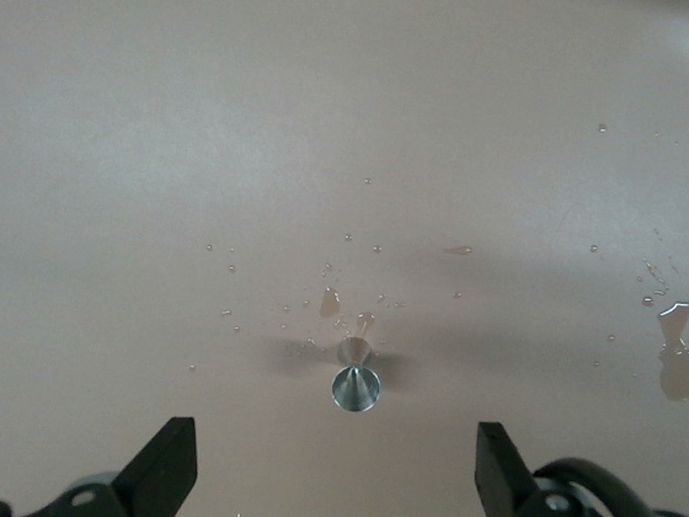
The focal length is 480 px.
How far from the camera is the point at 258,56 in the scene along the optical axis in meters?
0.545

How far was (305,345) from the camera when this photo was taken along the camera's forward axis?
1.906 feet

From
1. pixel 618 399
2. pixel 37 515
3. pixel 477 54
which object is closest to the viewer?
pixel 37 515

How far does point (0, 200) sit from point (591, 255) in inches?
27.55

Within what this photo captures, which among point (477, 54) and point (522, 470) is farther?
point (477, 54)

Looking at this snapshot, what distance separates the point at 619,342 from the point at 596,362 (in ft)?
0.124

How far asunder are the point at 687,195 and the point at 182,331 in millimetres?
632

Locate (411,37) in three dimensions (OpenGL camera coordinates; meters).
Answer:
(0.077, 0.251, -0.541)

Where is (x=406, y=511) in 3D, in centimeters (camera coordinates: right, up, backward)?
(8.0, -32.6, -60.3)

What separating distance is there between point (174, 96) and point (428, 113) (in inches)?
11.47

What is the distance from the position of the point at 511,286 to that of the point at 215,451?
0.418 meters

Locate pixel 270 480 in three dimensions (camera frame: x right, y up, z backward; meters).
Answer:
(-0.094, -0.281, -0.600)

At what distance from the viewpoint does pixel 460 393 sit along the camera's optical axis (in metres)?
0.585

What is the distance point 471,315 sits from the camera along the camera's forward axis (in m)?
0.574

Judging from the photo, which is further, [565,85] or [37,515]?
[565,85]

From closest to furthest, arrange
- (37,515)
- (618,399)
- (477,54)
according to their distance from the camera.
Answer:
(37,515), (477,54), (618,399)

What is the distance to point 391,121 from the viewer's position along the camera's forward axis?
55.1 cm

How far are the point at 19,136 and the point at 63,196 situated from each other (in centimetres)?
8.1

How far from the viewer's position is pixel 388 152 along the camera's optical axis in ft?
1.820

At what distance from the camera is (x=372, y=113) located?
1.805 feet

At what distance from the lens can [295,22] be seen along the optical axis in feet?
1.773

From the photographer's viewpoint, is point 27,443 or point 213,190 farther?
point 27,443

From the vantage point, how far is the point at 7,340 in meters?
0.585
